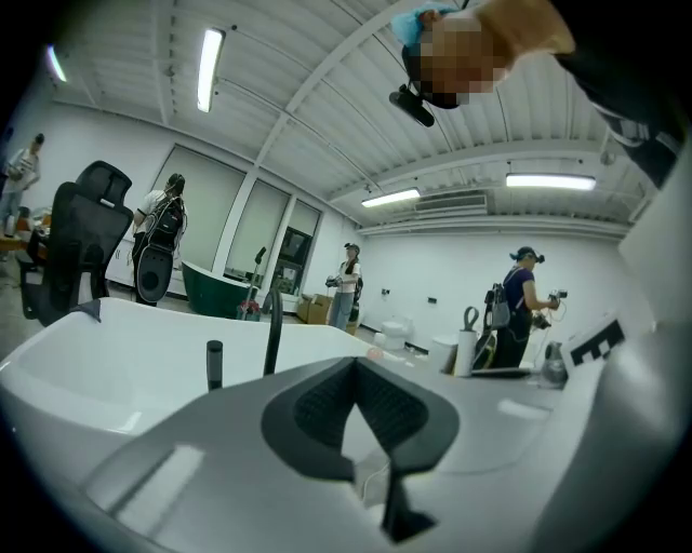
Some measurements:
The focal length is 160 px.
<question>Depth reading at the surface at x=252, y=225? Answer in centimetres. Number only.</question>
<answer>273</answer>
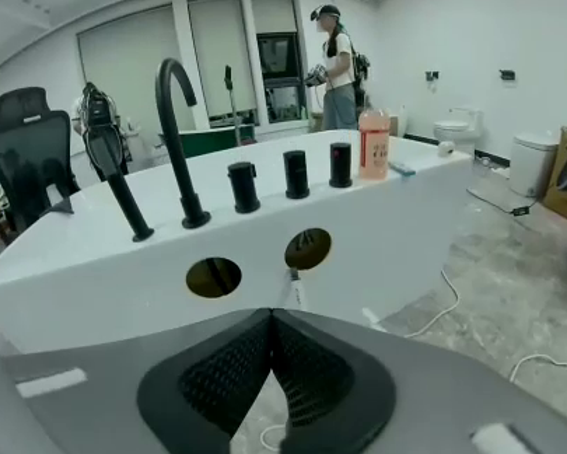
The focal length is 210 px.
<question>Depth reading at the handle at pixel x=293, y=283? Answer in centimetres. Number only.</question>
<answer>45</answer>
